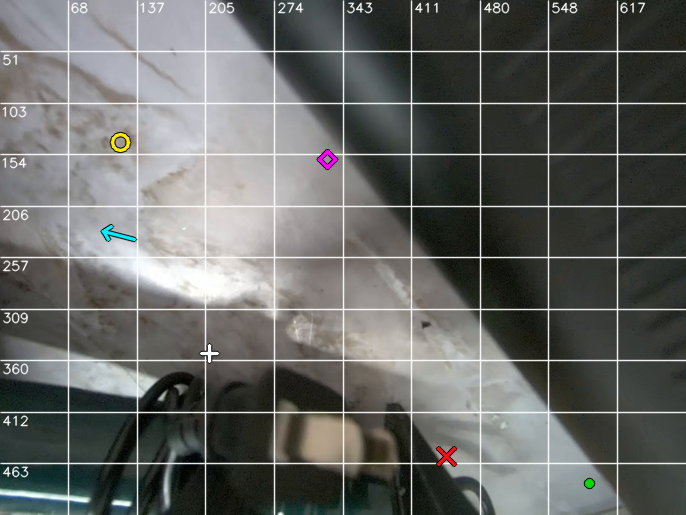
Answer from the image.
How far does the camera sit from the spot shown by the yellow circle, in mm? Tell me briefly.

I'd estimate 85 millimetres.

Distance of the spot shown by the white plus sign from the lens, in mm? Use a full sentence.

The camera is 116 millimetres from the spot shown by the white plus sign.

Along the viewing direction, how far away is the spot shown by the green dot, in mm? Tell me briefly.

It's about 143 millimetres away.

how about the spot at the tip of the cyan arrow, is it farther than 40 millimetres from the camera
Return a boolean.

True

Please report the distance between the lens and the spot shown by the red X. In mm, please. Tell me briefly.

Close to 138 millimetres.

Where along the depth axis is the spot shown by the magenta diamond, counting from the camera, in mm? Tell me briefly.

It's 88 millimetres away.

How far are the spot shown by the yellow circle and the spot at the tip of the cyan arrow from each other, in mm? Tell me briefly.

Roughly 31 millimetres in a straight line.

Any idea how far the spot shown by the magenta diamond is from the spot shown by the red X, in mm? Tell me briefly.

I'd say 134 millimetres.

